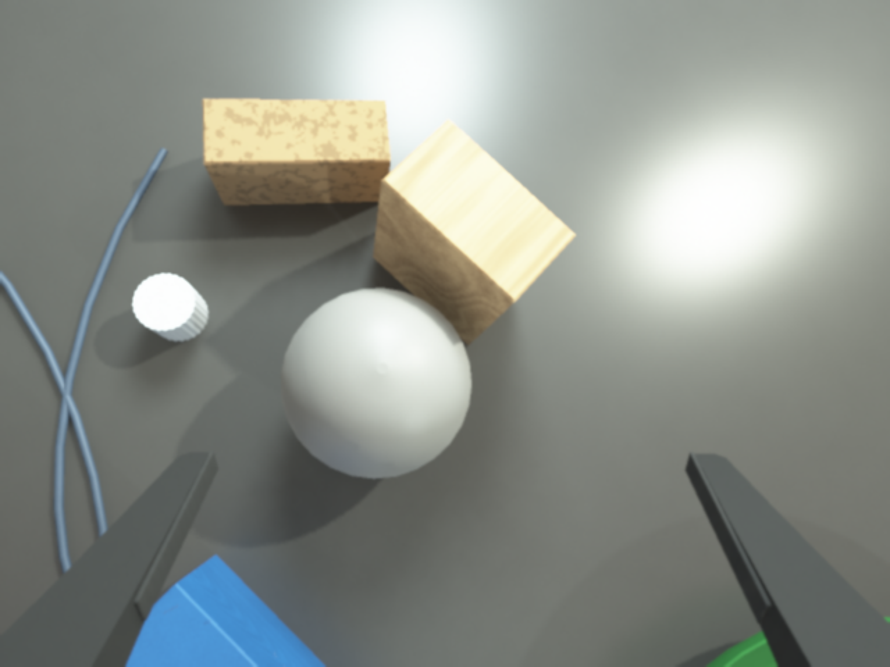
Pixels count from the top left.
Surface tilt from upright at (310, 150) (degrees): 90
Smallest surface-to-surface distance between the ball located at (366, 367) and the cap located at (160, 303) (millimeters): 41
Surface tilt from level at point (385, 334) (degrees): 22
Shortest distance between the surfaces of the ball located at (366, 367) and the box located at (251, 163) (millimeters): 50
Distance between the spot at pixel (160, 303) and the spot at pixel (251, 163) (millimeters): 61
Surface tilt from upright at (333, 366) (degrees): 65
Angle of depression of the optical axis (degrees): 75
